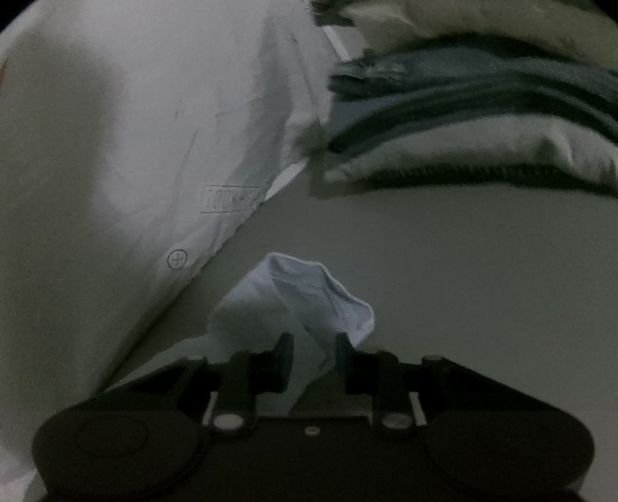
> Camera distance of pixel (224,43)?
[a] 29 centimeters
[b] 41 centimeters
[a]
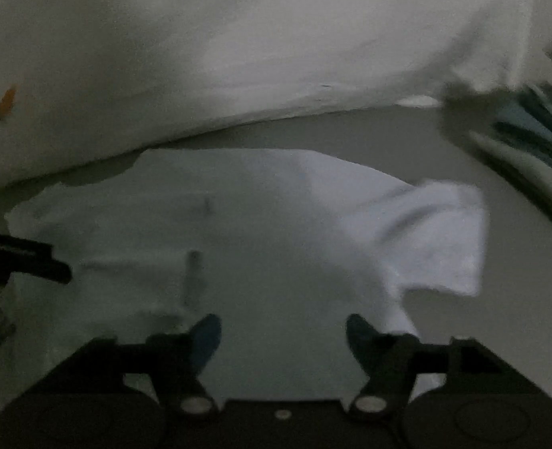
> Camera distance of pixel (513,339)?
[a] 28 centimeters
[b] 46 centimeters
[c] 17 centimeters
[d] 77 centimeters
[c]
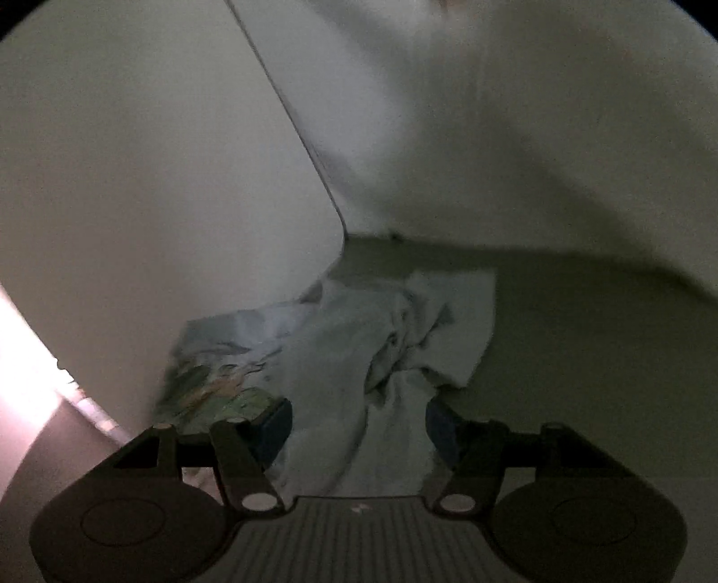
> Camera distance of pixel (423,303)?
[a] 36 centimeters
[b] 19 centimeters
[a]
